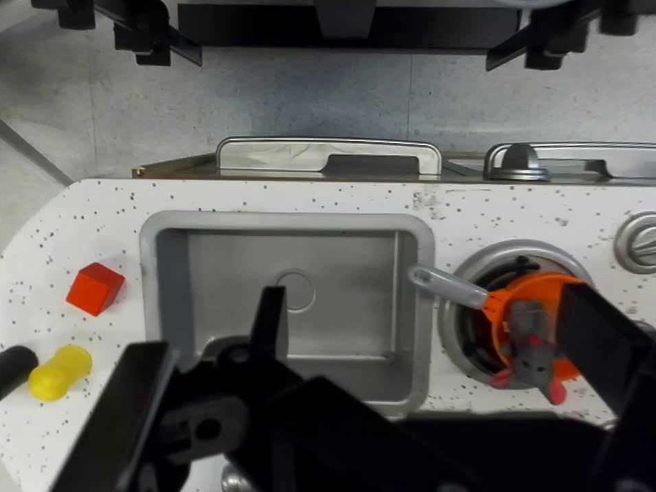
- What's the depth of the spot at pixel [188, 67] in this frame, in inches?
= 36.5
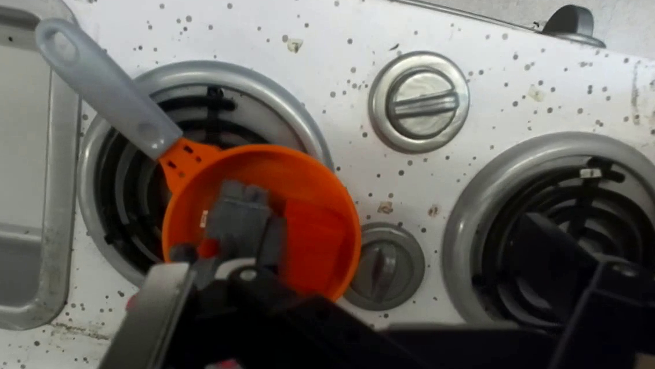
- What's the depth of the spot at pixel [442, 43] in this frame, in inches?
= 8.7
